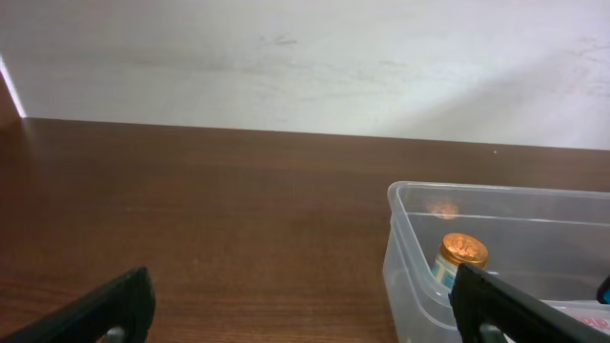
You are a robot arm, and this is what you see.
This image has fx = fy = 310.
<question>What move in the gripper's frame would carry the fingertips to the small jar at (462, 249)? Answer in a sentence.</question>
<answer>The TCP reaches the small jar at (462, 249) after a tool-frame translation of 5.7 in to the right, 4.6 in down and 6.1 in forward.</answer>
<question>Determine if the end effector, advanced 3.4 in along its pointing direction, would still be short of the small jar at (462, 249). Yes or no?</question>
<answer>yes</answer>
